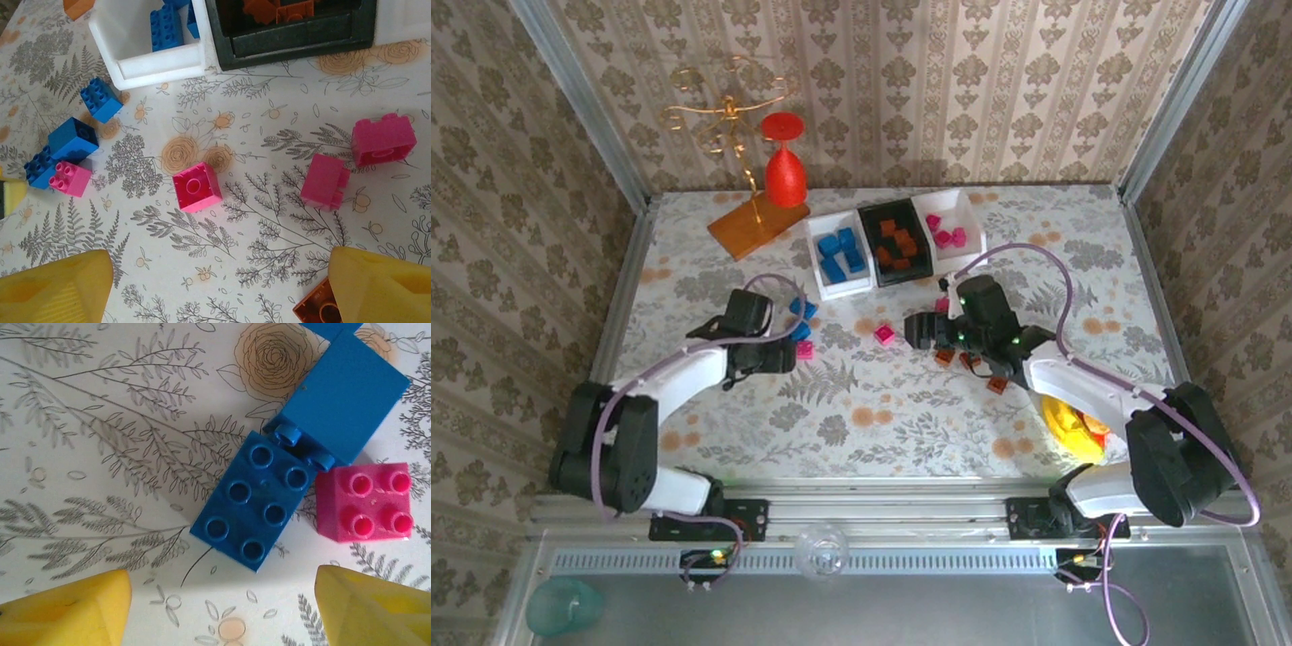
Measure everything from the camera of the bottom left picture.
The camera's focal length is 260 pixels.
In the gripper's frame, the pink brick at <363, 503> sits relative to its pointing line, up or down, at 0.019 metres up.
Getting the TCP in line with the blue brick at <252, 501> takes 0.012 metres to the right and 0.022 metres up.
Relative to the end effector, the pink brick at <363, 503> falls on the right.
